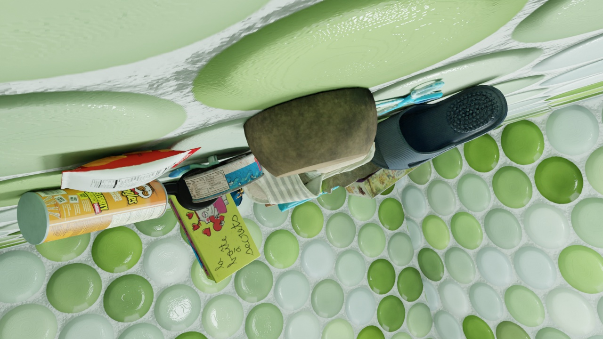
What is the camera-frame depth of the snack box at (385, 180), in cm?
89.3
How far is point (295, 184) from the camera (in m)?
0.76
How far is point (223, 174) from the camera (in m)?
0.71
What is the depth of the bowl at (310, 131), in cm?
52.5
